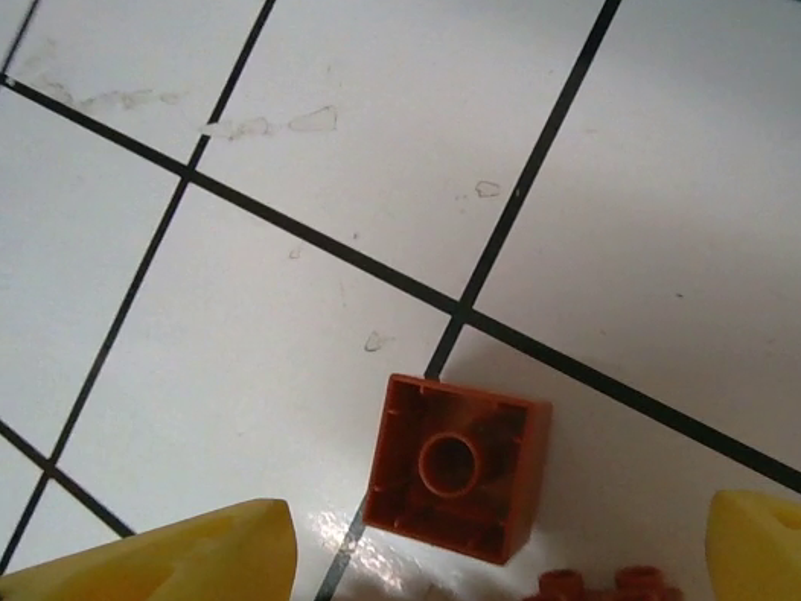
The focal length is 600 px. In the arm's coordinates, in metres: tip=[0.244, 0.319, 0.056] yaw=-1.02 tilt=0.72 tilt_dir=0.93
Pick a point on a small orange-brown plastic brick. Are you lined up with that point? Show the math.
Small orange-brown plastic brick: pixel (459, 460)
Spot straight below the gripper: (543, 503)
Offset right in the picture ≈ -0.019 m
Offset up in the picture ≈ 0.008 m
Picture right, in the arm's axes = (cos(yaw), sin(yaw)) = (cos(-1.02), sin(-1.02)) = (0.523, -0.852)
Picture up, in the arm's axes = (-sin(yaw), cos(yaw)) = (0.852, 0.523)
Move = offset right · picture right + offset up · picture up = -0.019 · (0.523, -0.852) + 0.008 · (0.852, 0.523) = (-0.003, 0.020) m
Target = tip + move = (0.244, 0.319) + (-0.003, 0.020) = (0.241, 0.339) m
Length of the move = √((-0.003)² + 0.020²) = 0.02022 m
Lined up (within 0.02 m)? 0.02022 ≥ 0.02, so no
